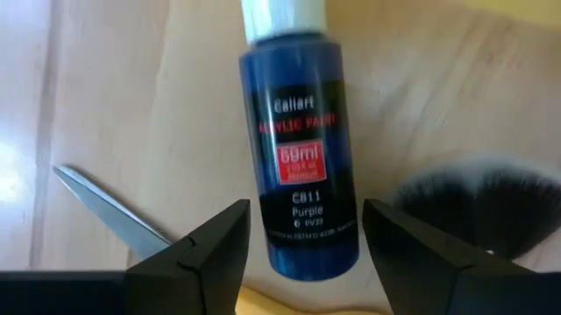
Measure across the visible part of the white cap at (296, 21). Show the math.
Actual size: about 2.5 cm
Edge pixels: (244, 21), (325, 21)
Size in the image = 325 - 244 = 81 px
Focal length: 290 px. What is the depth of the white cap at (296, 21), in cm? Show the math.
Distance from the camera = focal length * actual size / size in the image = 290 * 2.5 / 81 = 9.0 cm
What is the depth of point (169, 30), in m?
0.11
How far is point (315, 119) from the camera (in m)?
0.08
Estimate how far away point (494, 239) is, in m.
0.12
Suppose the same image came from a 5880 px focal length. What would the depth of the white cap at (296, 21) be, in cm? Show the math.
Distance from the camera = focal length * actual size / size in the image = 5880 * 2.5 / 81 = 181.5 cm
